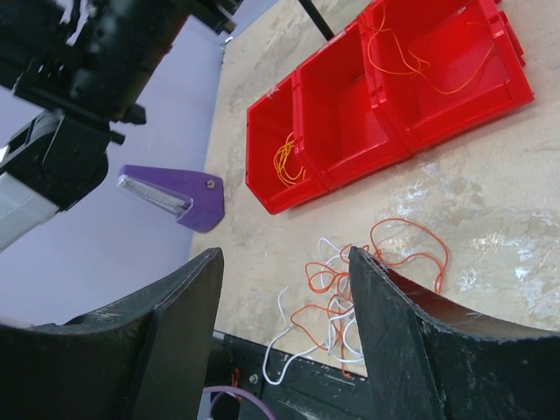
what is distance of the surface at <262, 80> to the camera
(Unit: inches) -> Roughly 28.5 in from the viewpoint.
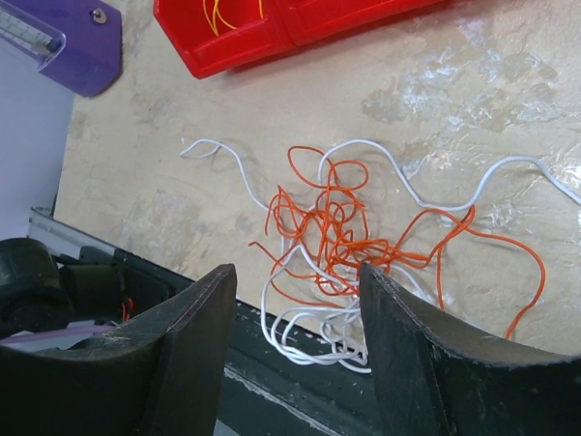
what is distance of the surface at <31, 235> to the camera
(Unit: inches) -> Roughly 25.0 in from the viewpoint.
